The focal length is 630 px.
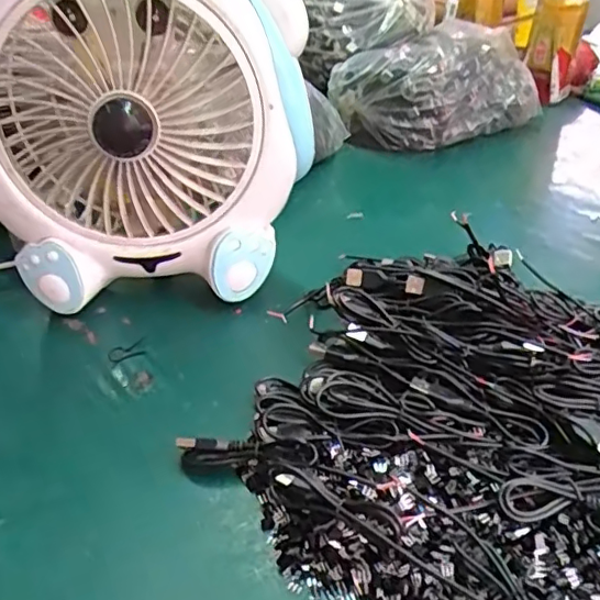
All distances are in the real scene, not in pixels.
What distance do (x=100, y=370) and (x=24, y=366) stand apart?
0.060m

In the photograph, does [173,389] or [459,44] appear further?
[459,44]

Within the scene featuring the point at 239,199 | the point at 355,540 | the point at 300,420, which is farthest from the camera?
the point at 239,199

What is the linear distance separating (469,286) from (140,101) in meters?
0.252

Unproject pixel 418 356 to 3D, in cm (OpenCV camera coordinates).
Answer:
(7.5, 3.6, 39.9)

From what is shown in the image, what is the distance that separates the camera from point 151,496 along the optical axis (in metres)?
0.352

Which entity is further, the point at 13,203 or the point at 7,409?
the point at 13,203

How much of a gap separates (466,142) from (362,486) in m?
0.551

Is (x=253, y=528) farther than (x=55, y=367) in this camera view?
No

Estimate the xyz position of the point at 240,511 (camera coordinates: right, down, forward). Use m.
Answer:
(-0.032, 0.114, 0.339)

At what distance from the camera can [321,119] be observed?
0.711 meters

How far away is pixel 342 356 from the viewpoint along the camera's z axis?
40.3cm

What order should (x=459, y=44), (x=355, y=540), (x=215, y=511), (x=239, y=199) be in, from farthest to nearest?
(x=459, y=44) → (x=239, y=199) → (x=215, y=511) → (x=355, y=540)

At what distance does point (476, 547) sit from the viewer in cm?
30.2

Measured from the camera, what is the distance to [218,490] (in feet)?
1.151

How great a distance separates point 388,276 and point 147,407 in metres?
0.188

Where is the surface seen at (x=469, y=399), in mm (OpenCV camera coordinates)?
(101, 59, 372)

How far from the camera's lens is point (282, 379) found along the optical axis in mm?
405

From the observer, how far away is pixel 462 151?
0.754m

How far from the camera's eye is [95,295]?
509 mm

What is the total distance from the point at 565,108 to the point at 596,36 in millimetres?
154

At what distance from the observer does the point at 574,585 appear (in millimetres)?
292

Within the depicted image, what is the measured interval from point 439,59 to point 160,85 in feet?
1.272
